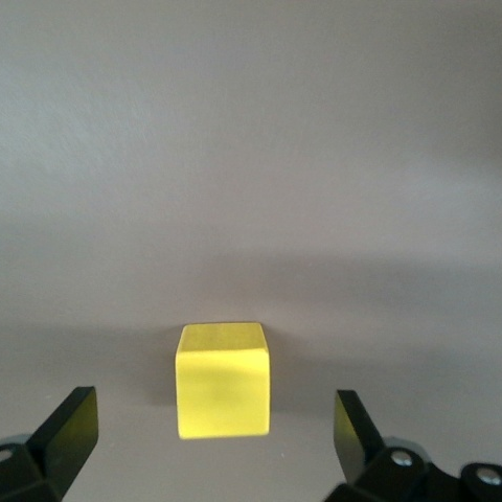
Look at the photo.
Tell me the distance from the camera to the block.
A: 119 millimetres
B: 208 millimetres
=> B: 208 millimetres
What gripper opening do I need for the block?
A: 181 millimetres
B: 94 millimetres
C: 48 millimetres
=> C: 48 millimetres
